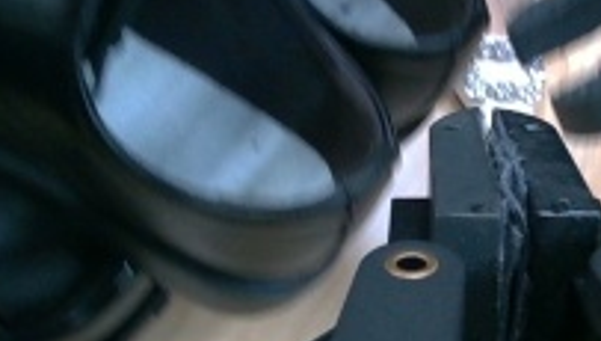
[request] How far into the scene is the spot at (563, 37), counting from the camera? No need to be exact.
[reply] 0.22m
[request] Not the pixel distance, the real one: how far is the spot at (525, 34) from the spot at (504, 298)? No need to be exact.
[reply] 0.16m
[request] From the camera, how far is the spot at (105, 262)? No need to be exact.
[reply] 0.25m
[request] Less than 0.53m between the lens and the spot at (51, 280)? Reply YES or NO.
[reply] YES
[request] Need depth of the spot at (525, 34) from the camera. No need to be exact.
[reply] 0.22m
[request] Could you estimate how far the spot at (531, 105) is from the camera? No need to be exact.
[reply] 0.41m
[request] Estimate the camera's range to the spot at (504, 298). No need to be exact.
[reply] 0.08m
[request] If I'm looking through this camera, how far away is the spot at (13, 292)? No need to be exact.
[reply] 0.23m
